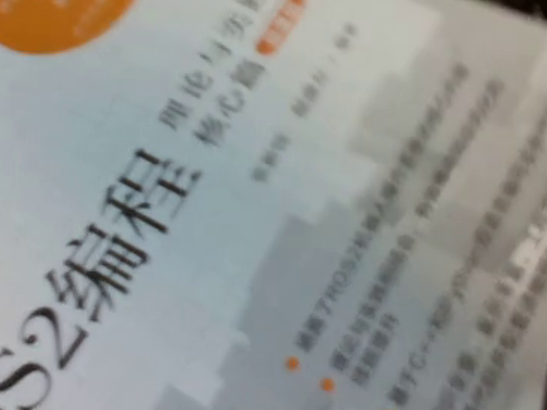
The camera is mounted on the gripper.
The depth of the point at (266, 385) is 19.5 centimetres.
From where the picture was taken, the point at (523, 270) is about 19.2 centimetres away.
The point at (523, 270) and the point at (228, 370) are 6.6 centimetres apart.
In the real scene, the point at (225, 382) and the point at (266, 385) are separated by 0.9 centimetres, point to point.
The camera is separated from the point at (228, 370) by 19.8 centimetres.
